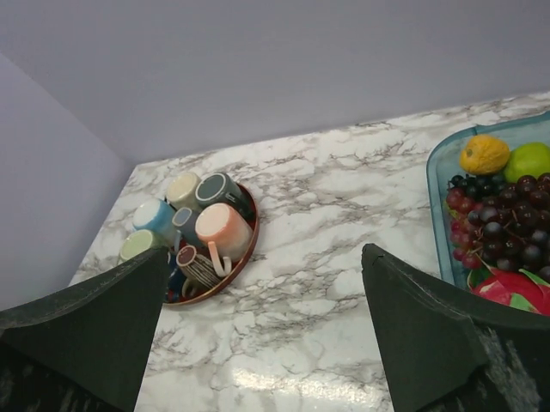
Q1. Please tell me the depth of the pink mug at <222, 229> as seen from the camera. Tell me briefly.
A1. In camera coordinates, the pink mug at <222, 229> has a depth of 59.3 cm.

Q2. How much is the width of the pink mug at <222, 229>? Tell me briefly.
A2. The true width of the pink mug at <222, 229> is 8.6 cm.

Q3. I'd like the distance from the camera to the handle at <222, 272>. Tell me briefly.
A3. The distance from the camera to the handle at <222, 272> is 60.7 cm.

